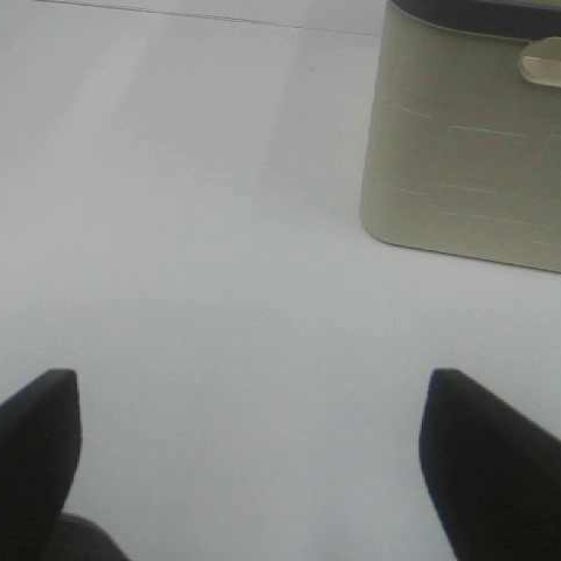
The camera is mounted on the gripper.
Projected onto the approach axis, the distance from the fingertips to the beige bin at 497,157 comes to 26.5 cm.
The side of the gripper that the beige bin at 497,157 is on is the right.
